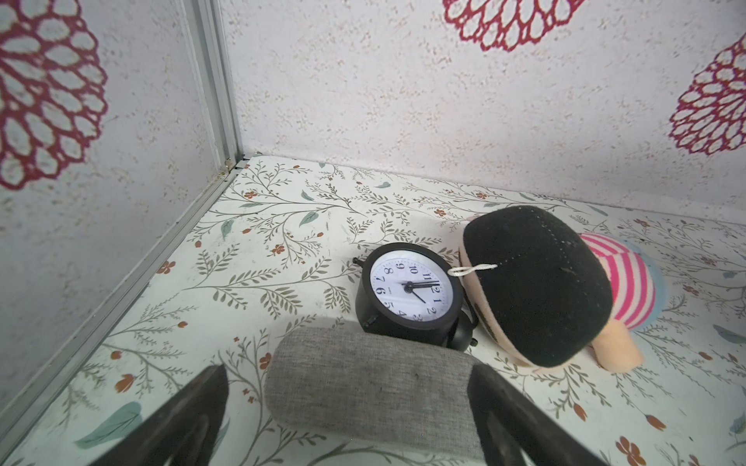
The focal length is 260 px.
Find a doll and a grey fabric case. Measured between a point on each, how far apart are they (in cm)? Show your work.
Doll: at (536, 290), depth ≈ 18.1 cm
Grey fabric case: at (371, 383), depth ≈ 16.5 cm
Difference across the image ≈ 12.7 cm
Depth difference = 18.1 - 16.5 = 1.6 cm
Straight-line distance = sqrt(difference across the image^2 + depth difference^2) = sqrt(12.7^2 + 1.6^2) = 12.8 cm
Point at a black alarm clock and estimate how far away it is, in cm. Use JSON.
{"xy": [407, 292], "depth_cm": 21.6}
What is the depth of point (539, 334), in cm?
17.9
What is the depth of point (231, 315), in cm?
22.5
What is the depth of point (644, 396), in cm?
20.3
